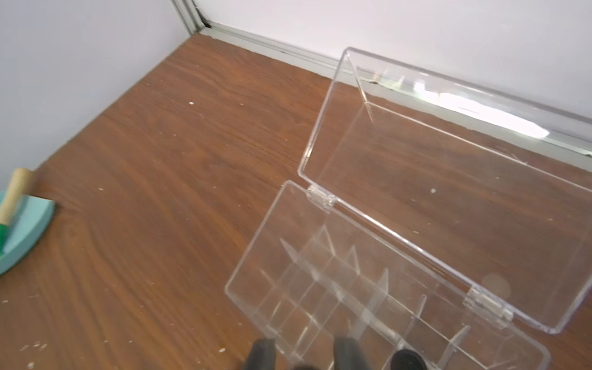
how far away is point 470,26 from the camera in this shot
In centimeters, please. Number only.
30.0
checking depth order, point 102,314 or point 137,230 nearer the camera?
point 102,314
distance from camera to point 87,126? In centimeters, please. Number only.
54.5
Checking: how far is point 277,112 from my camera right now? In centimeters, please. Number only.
44.4
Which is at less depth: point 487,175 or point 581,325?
point 581,325
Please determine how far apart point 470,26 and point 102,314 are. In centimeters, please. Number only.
48.0
